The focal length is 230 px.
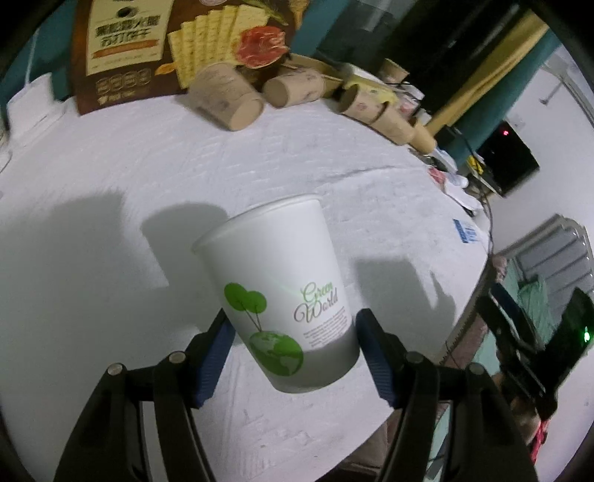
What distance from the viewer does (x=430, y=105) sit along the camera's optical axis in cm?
75.0

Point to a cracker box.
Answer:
[149, 48]

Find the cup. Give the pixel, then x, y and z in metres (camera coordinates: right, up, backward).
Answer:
(282, 297), at (-0.004, -0.016, -0.081)

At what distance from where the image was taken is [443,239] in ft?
1.086

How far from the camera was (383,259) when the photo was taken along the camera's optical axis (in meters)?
0.250

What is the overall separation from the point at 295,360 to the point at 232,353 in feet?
0.268

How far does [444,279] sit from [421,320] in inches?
3.84

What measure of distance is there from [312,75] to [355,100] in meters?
0.095

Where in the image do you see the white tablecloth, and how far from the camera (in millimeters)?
(111,178), 162 millimeters

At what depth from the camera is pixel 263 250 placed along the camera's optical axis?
78mm

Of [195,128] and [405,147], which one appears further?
[405,147]

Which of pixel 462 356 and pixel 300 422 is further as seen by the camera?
pixel 462 356

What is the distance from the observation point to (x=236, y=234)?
7.6cm

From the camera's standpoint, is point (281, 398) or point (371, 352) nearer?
point (371, 352)

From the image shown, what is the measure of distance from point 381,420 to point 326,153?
0.333 m

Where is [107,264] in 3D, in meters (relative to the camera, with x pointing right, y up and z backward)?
(-0.147, -0.009, -0.135)

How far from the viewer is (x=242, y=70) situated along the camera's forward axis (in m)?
0.266

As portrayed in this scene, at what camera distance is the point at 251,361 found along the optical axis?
152 mm

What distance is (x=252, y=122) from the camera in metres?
0.261

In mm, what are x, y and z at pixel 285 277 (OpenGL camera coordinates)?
(-3, -9, -81)
